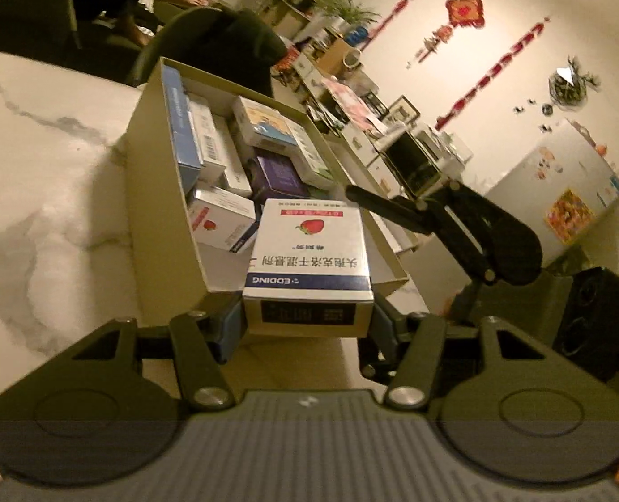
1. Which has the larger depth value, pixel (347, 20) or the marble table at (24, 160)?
pixel (347, 20)
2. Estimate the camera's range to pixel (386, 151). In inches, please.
94.0
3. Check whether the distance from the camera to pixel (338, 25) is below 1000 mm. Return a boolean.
false
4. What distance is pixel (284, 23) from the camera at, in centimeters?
358.4
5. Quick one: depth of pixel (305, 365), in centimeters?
33.6
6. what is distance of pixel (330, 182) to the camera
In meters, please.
0.400
